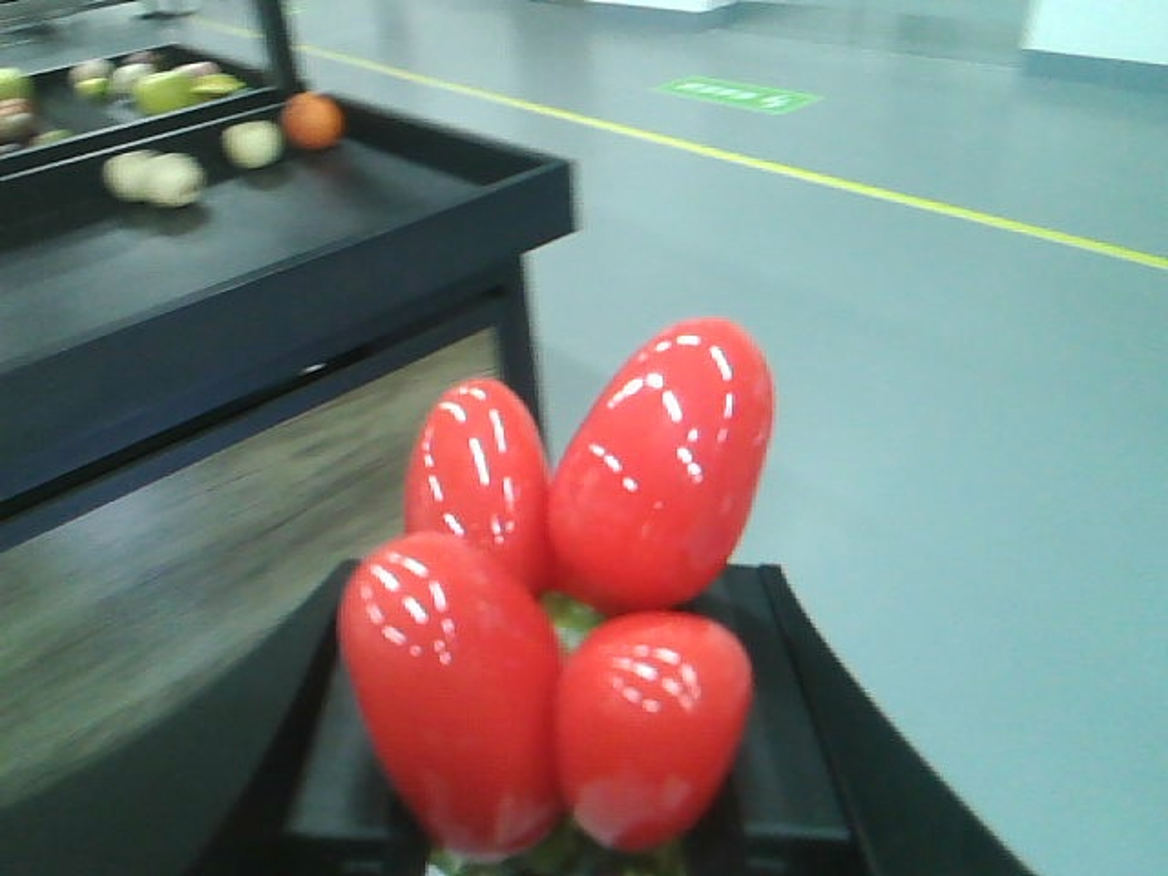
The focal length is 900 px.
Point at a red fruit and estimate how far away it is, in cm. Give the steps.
Location: (448, 643)
Endpoints: (367, 726), (558, 661)
Size in the image = sqrt((558 - 367)^2 + (726 - 661)^2) = 202 px
True size: about 1.9 cm
Distance from the camera = focal length * true size / size in the image = 900 * 1.9 / 202 = 8.5 cm
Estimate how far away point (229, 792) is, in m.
0.071
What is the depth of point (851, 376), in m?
2.040
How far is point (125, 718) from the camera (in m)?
1.131
